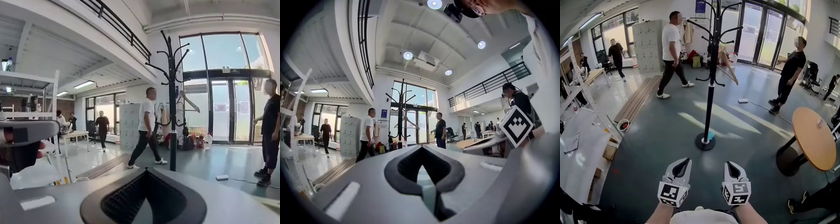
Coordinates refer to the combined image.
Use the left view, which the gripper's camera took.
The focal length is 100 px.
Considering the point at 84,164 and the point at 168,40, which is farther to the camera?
the point at 84,164

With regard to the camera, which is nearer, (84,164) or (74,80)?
(84,164)

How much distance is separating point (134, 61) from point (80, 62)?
152.5 centimetres

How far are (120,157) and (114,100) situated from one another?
9.603 ft

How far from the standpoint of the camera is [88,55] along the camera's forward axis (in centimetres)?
234.7

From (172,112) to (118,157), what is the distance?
8.856ft

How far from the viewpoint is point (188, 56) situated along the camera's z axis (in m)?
3.501

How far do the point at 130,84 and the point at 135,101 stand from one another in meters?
0.751

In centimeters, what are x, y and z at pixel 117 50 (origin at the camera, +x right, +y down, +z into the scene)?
(-48.2, -128.0, 201.5)

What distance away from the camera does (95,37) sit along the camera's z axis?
151.3 cm

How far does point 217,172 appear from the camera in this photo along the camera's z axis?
1.434 metres

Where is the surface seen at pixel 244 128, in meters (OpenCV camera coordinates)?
(3.541, 0.528, 2.534)

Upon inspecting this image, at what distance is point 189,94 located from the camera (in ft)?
11.407

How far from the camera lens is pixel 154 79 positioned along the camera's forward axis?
3811 millimetres

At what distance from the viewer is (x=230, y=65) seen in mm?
2738

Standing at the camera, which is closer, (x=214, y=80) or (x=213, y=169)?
(x=213, y=169)

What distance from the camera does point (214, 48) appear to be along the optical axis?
3.012m

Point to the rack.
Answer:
(172, 109)
